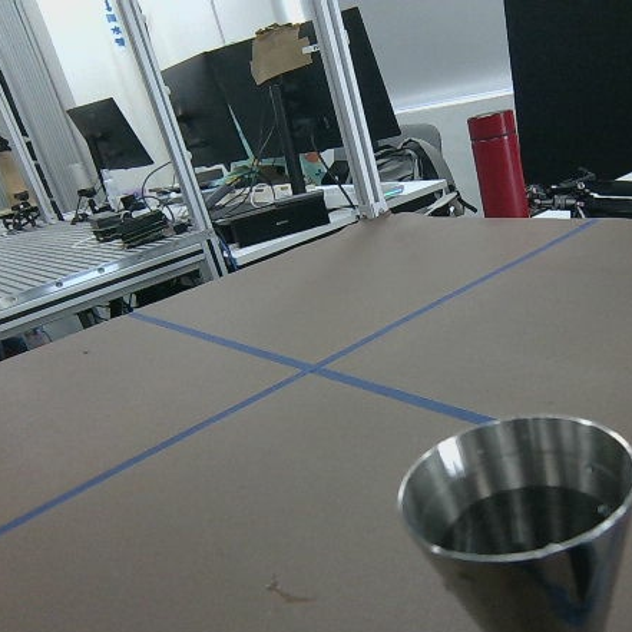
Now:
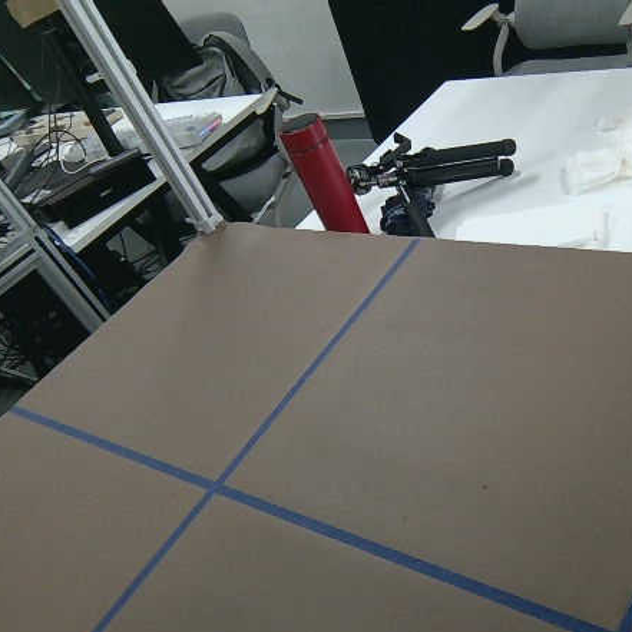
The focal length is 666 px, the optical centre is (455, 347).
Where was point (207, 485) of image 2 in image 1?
[304, 366]
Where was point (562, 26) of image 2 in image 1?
out of view
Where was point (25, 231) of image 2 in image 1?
[201, 231]
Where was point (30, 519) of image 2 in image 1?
[101, 380]
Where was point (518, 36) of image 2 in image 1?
out of view
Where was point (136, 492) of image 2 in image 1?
[222, 367]
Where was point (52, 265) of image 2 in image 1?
[213, 271]
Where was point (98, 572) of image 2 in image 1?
[148, 422]
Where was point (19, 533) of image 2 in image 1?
[84, 390]
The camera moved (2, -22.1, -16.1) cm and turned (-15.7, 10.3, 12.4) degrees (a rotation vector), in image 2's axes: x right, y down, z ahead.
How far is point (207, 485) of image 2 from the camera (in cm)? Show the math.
Same point in image 1: (304, 366)
Lens distortion: small
Without the rotation = (304, 366) rotated by (15.7, -10.3, -12.4) degrees = (154, 226)
Disparity in y = 226 - 485 = -259 px
Pixels from centre = 226 - 347 = -121 px
Depth = (focal length × move down - pixels from centre × move ahead) / disparity = (666 × (-22.1) - (-121) × (-16.1)) / (-259) = (-14718.6 - 1948.1) / (-259) = -16666.7 / (-259) = 64.4 cm
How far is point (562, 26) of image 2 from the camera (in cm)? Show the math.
Same point in image 1: out of view, so can't triangulate
Depth by eye ≈ 213.6 cm
